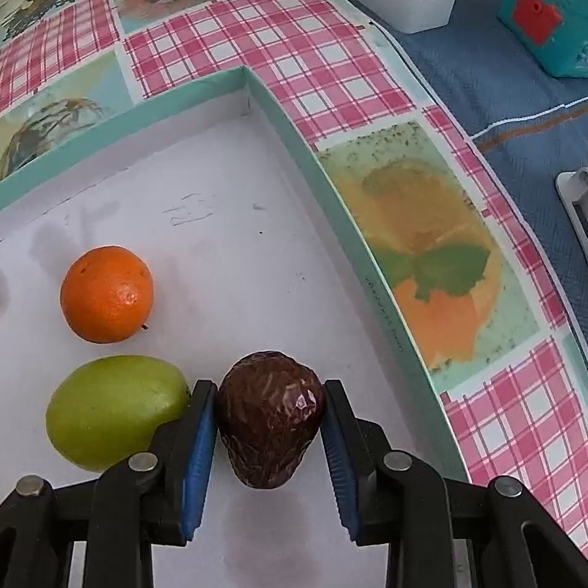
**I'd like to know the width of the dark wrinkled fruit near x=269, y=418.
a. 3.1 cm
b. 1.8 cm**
a

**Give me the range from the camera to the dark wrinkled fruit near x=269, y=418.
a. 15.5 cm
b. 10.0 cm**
b

